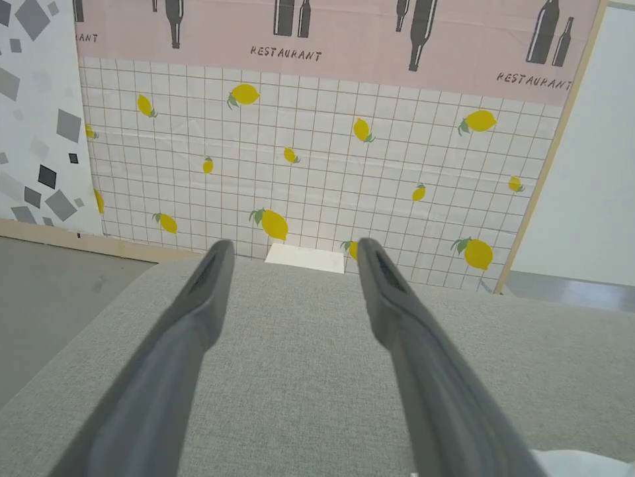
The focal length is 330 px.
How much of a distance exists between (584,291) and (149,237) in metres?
1.495

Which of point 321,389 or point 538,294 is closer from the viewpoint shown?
point 321,389

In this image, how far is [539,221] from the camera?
112.0cm

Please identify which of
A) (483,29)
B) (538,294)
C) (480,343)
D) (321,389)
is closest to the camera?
(321,389)

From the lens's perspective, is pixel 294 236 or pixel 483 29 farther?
pixel 294 236

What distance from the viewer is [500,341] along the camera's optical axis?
369mm

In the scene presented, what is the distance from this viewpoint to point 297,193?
930mm

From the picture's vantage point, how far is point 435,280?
101.5cm

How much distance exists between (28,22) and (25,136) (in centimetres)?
32.5

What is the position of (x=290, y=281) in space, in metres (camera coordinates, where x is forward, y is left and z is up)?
(0.438, 0.038, -0.056)

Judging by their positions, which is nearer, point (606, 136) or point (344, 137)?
point (344, 137)

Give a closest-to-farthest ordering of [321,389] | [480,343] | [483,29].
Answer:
[321,389] → [480,343] → [483,29]

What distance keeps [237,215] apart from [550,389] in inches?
32.34

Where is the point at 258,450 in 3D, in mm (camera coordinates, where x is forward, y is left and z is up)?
(228, 41, -148)

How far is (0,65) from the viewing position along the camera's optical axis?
79.4 cm

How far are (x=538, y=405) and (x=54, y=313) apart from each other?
3.413 feet

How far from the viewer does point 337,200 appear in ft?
3.061

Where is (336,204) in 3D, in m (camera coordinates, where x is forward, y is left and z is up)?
(0.938, -0.049, 0.098)

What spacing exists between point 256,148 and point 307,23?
1.062 ft

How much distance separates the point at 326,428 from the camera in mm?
248

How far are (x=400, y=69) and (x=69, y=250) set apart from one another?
1.196 metres

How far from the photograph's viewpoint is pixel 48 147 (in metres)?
0.895

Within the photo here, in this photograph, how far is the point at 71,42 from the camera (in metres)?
0.769
